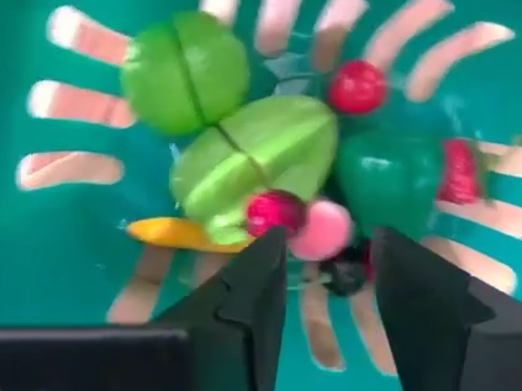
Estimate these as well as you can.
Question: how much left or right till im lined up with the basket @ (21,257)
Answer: Left by 4 inches.

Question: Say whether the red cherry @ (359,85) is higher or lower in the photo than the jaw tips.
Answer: The red cherry @ (359,85) is higher in the photo.

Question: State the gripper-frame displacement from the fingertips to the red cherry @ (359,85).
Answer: Right by 1 inch, up by 1 inch, forward by 3 inches.

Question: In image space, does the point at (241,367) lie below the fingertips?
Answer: Yes.

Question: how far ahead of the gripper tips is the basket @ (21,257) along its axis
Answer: 1 inch.

